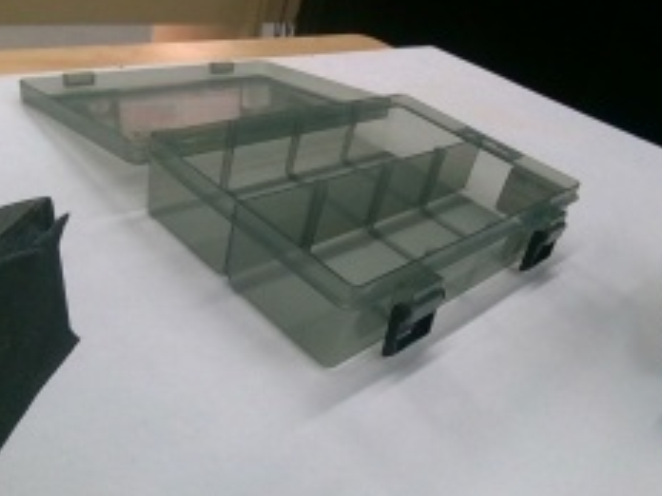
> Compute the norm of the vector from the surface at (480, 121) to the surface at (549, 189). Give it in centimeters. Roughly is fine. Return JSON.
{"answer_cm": 18}
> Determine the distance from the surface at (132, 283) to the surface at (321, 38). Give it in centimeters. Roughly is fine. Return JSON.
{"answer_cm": 50}
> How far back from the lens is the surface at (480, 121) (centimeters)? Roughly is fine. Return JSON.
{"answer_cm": 51}
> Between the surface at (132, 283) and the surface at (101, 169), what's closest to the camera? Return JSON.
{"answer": "surface at (132, 283)"}
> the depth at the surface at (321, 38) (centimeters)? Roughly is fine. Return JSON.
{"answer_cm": 68}
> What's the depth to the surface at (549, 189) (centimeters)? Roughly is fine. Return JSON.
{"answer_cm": 35}
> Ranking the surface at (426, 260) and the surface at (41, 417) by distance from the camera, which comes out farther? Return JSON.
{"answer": "surface at (426, 260)"}
